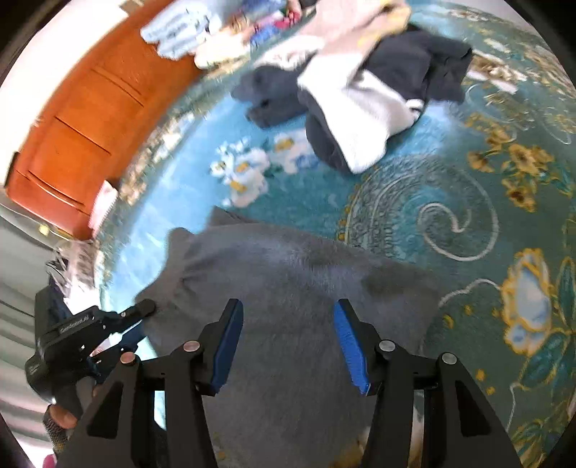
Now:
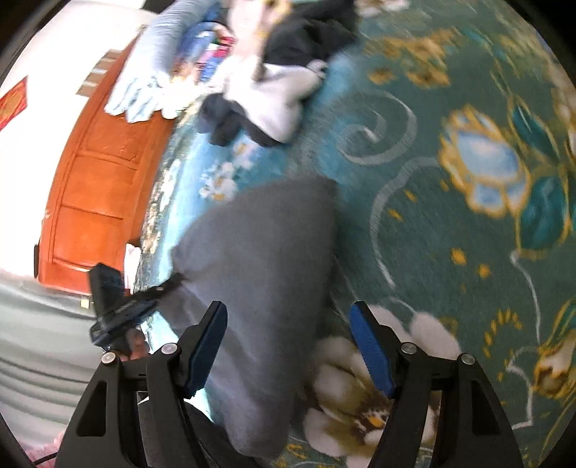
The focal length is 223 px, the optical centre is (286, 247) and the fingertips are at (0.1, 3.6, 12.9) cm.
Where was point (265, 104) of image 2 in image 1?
[352, 119]
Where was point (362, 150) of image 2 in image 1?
[442, 238]
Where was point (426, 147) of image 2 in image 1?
[495, 268]
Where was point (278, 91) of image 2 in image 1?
[371, 112]
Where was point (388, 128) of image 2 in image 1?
[472, 229]
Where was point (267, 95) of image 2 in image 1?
[358, 109]
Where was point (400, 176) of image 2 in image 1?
[468, 290]
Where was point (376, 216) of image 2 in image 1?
[433, 314]
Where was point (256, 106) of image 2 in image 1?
[339, 115]
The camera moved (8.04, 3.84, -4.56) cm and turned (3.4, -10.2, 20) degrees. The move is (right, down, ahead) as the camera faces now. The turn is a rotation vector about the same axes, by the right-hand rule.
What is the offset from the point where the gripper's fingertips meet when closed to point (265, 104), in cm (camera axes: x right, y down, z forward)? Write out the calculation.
In image 1: (352, 119)
Lens distortion: too large to triangulate
Depth ≈ 21.9 cm
Right of the camera ≈ -2.5 cm
Down from the camera ≈ -16.5 cm
Offset = (right, down, depth) − fingertips = (-2.5, -16.5, 21.9) − (0.1, 3.6, 12.9) = (-2.6, -20.1, 9.0) cm
If I closed now, would that point be between the fingertips? no
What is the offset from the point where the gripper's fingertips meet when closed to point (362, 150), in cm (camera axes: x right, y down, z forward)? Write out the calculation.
In image 1: (442, 238)
Lens distortion: too large to triangulate
Depth ≈ 17.8 cm
Right of the camera ≈ 6.8 cm
Down from the camera ≈ -8.6 cm
Offset = (right, down, depth) − fingertips = (6.8, -8.6, 17.8) − (0.1, 3.6, 12.9) = (6.7, -12.2, 4.9) cm
If I closed now, would that point be between the fingertips? no
